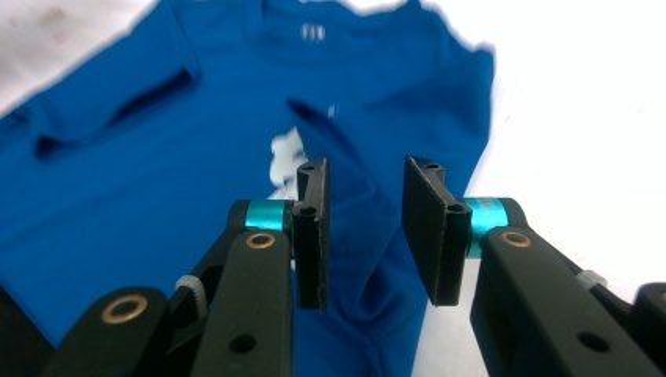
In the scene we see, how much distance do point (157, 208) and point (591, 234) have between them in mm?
200

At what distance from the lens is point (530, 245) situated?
67 mm

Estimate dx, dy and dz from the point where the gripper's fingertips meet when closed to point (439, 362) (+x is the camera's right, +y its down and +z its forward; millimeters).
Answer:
(28, 54, 7)

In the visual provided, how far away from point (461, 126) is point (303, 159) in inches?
3.12

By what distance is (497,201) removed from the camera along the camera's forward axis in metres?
0.082

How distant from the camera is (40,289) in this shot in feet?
0.562

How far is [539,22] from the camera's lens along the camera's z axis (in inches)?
7.89

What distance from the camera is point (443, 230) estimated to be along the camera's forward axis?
0.077 meters

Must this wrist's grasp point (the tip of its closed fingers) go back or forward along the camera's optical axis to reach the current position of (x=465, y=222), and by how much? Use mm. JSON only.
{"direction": "back", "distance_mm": 37}

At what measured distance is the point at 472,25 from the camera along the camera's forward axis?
210 mm

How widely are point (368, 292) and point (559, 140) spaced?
4.46 inches

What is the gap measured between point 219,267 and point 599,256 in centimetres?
13.7

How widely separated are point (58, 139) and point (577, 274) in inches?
11.50

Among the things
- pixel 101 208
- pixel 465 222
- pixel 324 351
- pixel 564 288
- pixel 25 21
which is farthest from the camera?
pixel 25 21

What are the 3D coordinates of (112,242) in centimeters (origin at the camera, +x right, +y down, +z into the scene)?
(-11.4, 2.8, 17.6)

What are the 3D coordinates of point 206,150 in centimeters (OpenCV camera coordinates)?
(-7.2, -2.2, 19.5)

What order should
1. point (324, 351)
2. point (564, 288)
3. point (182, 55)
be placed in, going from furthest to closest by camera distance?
point (182, 55) → point (324, 351) → point (564, 288)

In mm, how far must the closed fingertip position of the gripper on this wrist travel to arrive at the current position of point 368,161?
59

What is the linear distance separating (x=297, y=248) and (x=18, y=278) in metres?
0.185

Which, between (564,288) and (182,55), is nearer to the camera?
(564,288)

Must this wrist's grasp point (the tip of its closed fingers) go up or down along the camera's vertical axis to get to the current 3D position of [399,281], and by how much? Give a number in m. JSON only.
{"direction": "down", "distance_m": 0.030}

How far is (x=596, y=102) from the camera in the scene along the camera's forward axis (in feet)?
0.537

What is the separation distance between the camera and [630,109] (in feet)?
0.520

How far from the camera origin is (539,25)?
0.199 meters

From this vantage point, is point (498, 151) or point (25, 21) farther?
point (25, 21)

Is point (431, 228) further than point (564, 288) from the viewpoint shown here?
Yes

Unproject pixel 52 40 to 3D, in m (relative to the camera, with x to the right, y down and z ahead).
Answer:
(-0.260, -0.138, 0.315)
